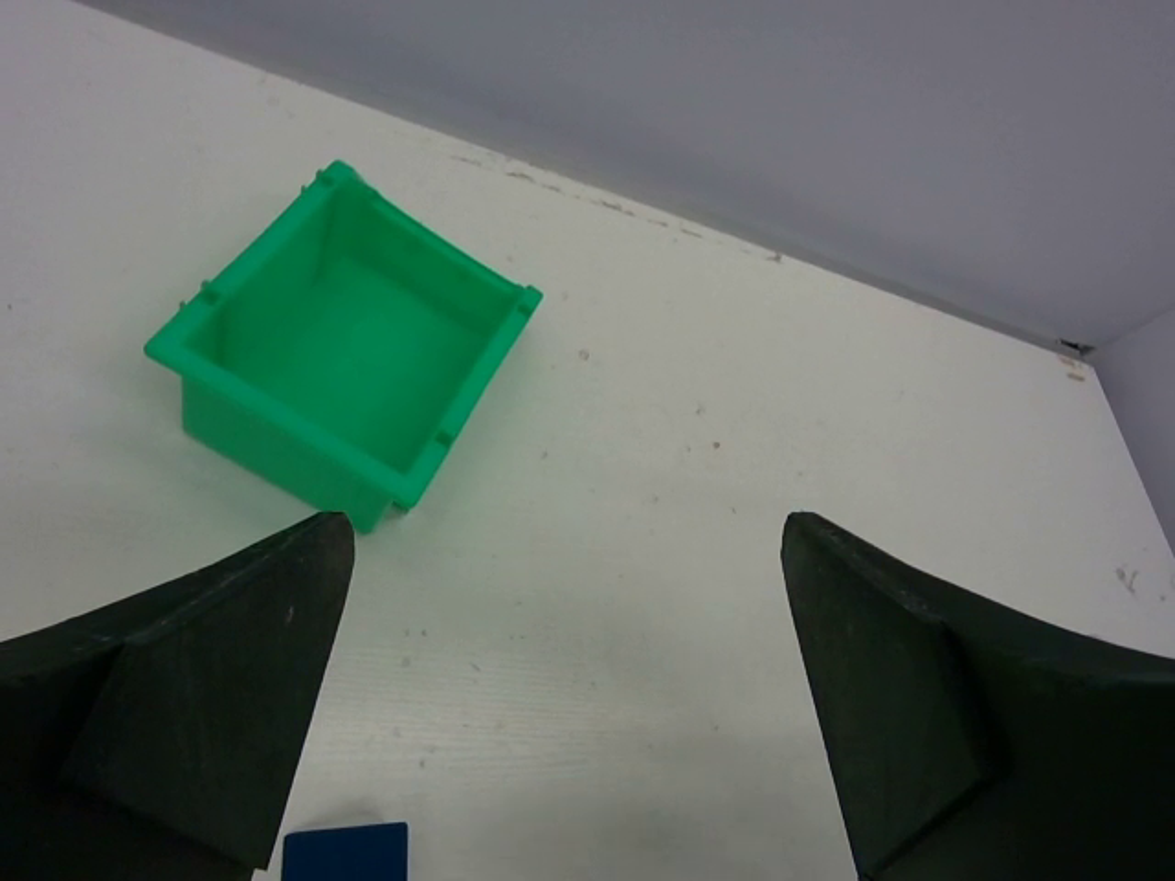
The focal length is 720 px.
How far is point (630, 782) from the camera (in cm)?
36.5
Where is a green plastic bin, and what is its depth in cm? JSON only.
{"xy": [336, 358], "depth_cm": 39.6}
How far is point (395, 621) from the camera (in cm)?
34.8
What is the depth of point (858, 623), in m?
0.109
